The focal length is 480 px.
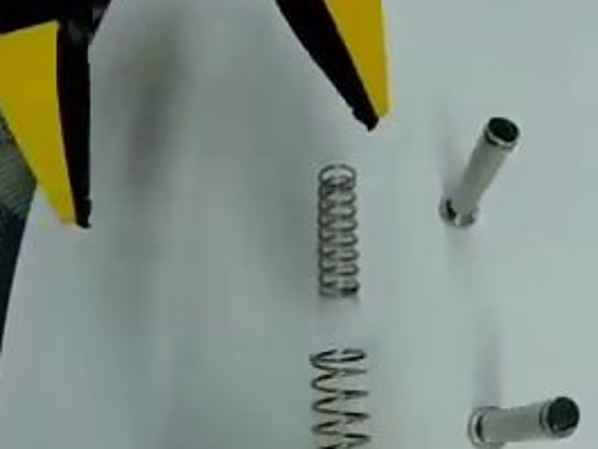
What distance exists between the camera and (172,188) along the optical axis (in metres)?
0.207

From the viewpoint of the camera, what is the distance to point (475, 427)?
0.159 metres

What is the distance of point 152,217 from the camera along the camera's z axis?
0.201 m

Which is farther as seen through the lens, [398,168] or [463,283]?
[398,168]

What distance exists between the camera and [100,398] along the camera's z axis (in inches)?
6.55

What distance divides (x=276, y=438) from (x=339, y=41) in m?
0.132

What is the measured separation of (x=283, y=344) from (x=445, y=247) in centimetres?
7.8

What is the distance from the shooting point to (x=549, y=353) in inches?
6.71

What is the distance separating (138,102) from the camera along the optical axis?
231 millimetres

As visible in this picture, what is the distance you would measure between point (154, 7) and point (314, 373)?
0.773 feet

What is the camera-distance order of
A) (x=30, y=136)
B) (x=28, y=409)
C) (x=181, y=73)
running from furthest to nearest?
(x=181, y=73)
(x=28, y=409)
(x=30, y=136)

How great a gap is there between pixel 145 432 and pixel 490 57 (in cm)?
25.3

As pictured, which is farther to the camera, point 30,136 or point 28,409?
point 28,409

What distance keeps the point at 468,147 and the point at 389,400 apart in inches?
4.84

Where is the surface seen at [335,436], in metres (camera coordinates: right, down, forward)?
(0.012, 0.075, 0.159)

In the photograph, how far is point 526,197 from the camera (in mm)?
203

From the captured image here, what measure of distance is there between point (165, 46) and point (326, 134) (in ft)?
0.362

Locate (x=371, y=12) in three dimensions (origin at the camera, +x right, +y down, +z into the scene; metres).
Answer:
(0.017, -0.052, 0.108)

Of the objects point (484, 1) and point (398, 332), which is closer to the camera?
point (398, 332)

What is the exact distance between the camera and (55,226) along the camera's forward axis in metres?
0.201

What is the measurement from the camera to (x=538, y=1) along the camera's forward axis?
0.275 metres

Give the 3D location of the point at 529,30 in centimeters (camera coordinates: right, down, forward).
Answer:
(14.0, -12.7, 25.8)

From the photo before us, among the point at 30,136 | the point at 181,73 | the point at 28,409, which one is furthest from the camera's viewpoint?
the point at 181,73
